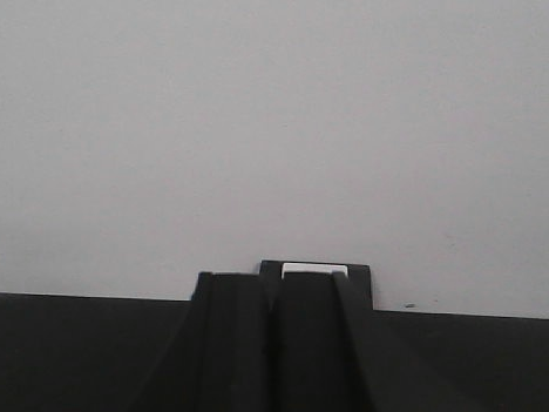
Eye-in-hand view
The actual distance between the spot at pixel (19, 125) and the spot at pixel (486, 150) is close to 0.605 m.
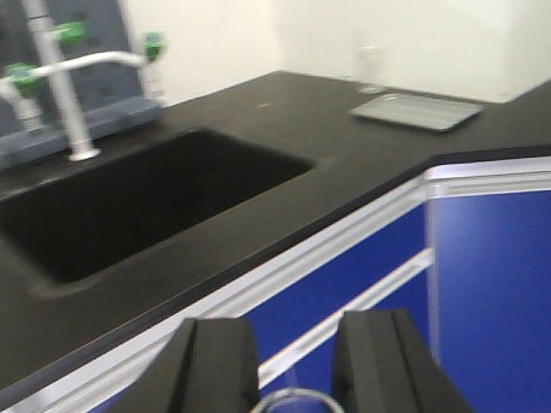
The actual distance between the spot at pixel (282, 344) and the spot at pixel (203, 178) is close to 0.556 m.
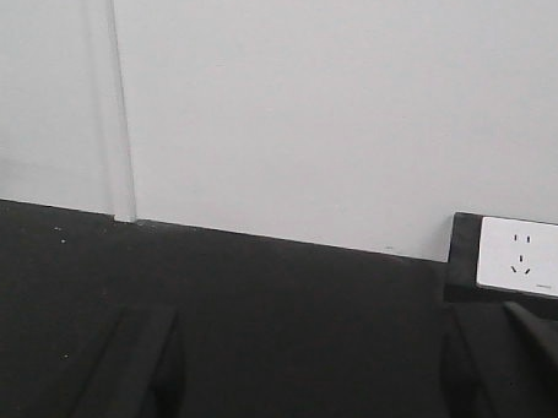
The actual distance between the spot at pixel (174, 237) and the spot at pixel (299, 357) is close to 0.297 m.
